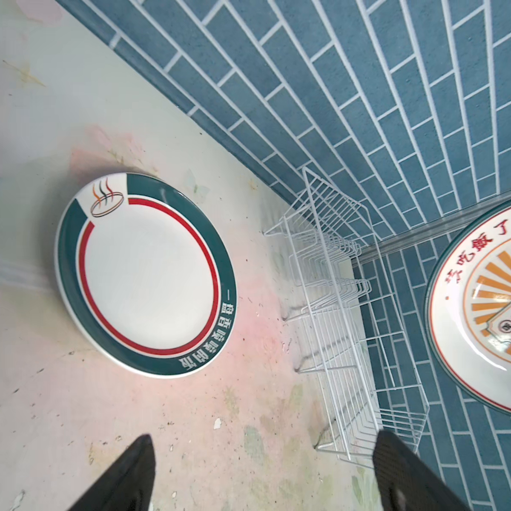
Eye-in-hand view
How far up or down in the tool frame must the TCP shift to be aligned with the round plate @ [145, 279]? down by 5.2 cm
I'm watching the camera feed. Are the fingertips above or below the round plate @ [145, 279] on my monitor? below
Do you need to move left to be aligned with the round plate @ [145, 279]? yes
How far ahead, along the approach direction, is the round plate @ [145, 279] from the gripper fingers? about 20.1 cm
